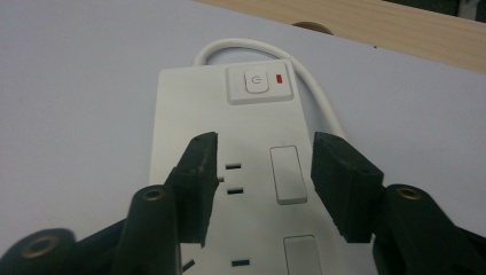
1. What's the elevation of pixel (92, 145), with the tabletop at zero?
Its height is 0.0 cm.
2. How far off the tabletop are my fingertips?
The tips are 4.0 cm up.
